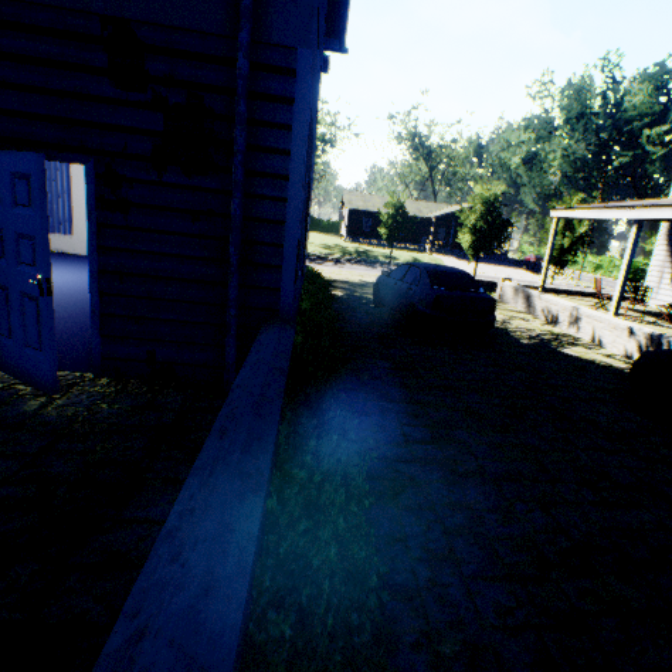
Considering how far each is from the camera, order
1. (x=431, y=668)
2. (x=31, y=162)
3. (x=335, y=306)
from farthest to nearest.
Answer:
(x=335, y=306)
(x=31, y=162)
(x=431, y=668)

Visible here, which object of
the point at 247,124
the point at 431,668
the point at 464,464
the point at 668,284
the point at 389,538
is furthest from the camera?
the point at 668,284

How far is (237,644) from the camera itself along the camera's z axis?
1320 mm

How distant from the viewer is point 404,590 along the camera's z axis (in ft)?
10.4

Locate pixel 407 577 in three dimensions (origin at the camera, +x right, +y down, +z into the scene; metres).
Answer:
(0.54, 1.79, 3.29)

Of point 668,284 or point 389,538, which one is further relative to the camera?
point 668,284

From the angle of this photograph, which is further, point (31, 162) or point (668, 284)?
point (668, 284)

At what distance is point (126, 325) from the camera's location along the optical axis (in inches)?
199

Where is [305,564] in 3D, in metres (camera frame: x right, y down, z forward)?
(-0.16, 1.23, 2.42)

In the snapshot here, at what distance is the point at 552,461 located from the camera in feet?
17.3

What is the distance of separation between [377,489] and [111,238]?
3692mm

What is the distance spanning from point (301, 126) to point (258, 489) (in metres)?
3.77

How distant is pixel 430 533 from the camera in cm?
379

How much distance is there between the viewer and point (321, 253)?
151ft

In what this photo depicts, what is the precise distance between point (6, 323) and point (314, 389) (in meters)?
3.16

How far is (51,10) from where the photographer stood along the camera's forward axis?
14.2ft

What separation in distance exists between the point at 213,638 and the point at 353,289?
1617 cm

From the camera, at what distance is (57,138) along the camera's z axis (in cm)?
457

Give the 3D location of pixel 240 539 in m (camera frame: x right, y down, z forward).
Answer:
(-0.35, 0.76, 1.69)

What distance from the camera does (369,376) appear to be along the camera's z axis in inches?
301

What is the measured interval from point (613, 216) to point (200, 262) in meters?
14.4

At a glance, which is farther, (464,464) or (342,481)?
(464,464)

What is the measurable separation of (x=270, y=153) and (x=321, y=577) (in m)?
3.89
